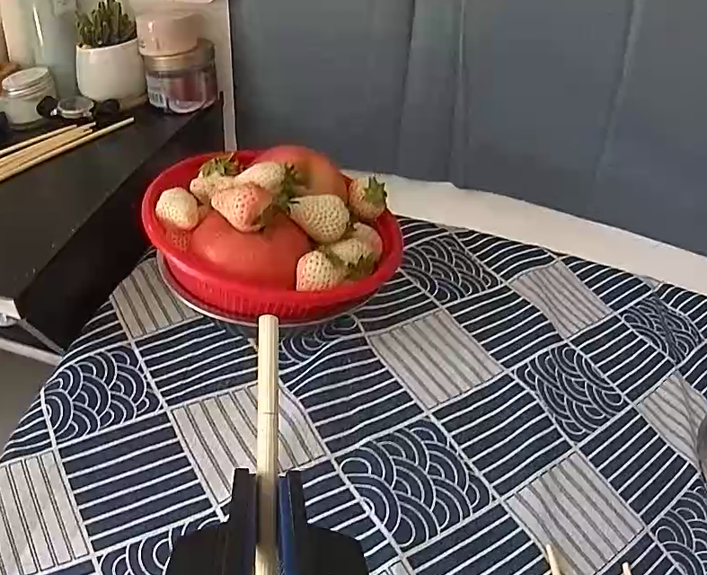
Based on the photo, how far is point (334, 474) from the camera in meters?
0.302

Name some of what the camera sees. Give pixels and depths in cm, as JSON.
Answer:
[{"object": "patterned tablecloth", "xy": [444, 414], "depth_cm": 34.6}, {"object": "pale wooden chopstick", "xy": [266, 396], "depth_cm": 12.9}, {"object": "black shelf", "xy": [13, 234], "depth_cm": 34.8}]

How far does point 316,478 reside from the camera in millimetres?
299

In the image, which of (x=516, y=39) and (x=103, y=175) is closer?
(x=103, y=175)

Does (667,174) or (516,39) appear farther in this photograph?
(667,174)

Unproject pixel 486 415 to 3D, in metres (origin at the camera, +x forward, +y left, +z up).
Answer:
(0.350, -0.089, -0.081)

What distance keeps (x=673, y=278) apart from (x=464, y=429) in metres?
0.328

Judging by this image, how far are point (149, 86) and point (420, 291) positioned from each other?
0.330m

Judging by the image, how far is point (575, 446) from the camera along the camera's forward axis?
0.338 m

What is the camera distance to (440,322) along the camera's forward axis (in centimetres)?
41.2

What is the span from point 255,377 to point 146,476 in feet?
0.321

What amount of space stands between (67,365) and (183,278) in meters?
0.104

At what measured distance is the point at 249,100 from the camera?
0.557 metres

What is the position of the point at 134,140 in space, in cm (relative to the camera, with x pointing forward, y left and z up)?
(46.6, 19.4, 13.9)

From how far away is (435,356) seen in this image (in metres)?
0.386

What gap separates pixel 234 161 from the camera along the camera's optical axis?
39.8cm

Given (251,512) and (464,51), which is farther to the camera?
(464,51)

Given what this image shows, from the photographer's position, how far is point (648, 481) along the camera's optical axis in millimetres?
320
